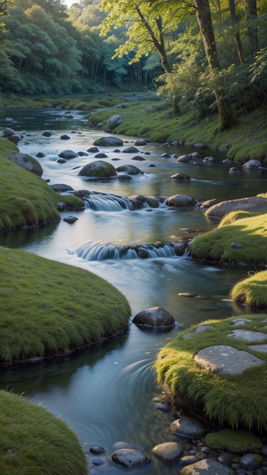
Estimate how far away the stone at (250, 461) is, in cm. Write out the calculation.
Endpoints: (239, 460), (262, 461)
True size ≈ 20.5 cm
Apparent size = sqrt((262 - 239)^2 + (461 - 460)^2) = 23 px
Focal length ≈ 470 px
Depth = focal length * true size / apparent size = 470 * 20.5 / 23 = 418.9 cm
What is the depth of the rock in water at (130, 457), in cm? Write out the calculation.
Endpoints: (111, 458), (150, 458)
True size ≈ 35.9 cm
Apparent size = 150 - 111 = 39 px
Depth = focal length * true size / apparent size = 470 * 35.9 / 39 = 432.6 cm
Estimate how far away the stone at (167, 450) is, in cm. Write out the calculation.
Endpoints: (151, 451), (183, 451)
True size ≈ 29.8 cm
Apparent size = 183 - 151 = 32 px
Depth = focal length * true size / apparent size = 470 * 29.8 / 32 = 437.7 cm
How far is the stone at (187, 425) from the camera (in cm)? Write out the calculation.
Endpoints: (171, 423), (205, 431)
True size ≈ 35.7 cm
Apparent size = sqrt((205 - 171)^2 + (431 - 423)^2) = 35 px
Depth = focal length * true size / apparent size = 470 * 35.7 / 35 = 479.4 cm
